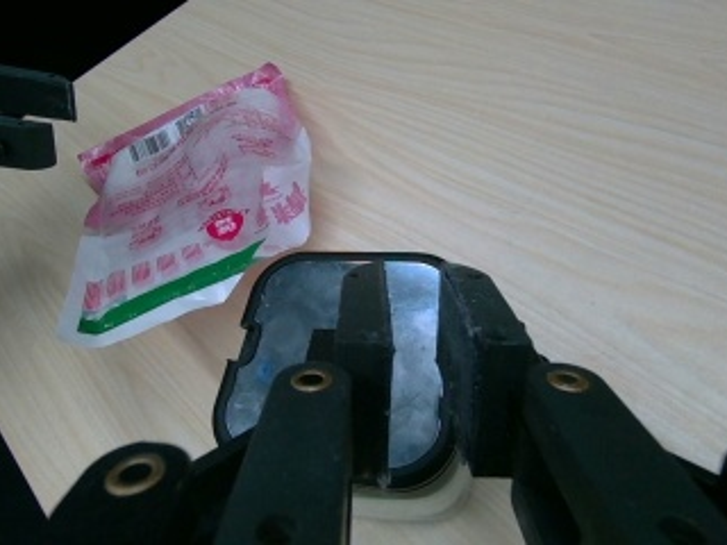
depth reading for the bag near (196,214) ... 26.5 cm
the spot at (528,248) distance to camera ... 25.6 cm
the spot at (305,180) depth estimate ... 27.2 cm
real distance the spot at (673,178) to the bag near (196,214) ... 25.5 cm
